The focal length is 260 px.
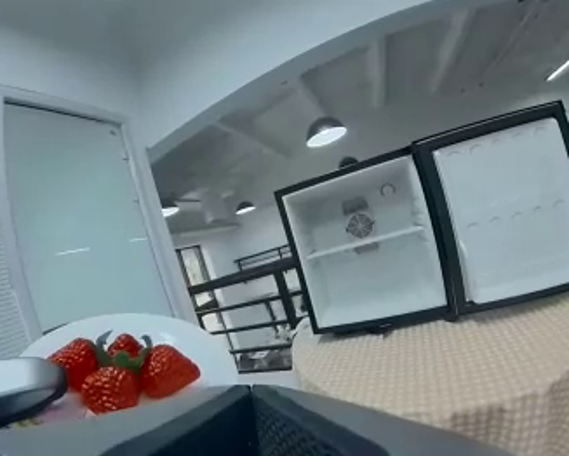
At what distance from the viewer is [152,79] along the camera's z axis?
6.363 ft

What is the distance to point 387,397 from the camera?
444 millimetres

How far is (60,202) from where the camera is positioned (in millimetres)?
1173

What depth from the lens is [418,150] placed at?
2.054ft

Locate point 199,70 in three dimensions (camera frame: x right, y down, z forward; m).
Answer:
(-0.603, -1.192, 1.773)

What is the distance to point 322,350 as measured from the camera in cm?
74.0

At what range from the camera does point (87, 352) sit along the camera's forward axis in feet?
0.386

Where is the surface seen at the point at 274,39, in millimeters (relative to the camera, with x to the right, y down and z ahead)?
(-41, -1247, 1569)

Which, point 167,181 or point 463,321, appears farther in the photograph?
point 167,181

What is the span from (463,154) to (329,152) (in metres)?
4.469

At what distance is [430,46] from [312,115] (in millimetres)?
2096

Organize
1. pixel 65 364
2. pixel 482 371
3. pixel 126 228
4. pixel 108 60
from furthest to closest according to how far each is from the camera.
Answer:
pixel 108 60 → pixel 126 228 → pixel 482 371 → pixel 65 364

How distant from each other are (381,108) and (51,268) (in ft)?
16.851

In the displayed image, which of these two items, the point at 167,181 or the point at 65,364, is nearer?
the point at 65,364

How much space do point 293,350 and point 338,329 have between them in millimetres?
168

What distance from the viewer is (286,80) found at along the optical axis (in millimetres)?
1720

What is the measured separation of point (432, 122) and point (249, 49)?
3.913 m

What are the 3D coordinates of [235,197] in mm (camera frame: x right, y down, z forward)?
(-924, -594, 4970)

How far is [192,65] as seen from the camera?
1.798m

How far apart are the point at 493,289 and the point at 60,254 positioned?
1.779m

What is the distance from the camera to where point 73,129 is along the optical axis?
1367 mm

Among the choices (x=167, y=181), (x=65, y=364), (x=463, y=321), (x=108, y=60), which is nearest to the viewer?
(x=65, y=364)

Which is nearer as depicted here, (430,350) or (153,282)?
(430,350)
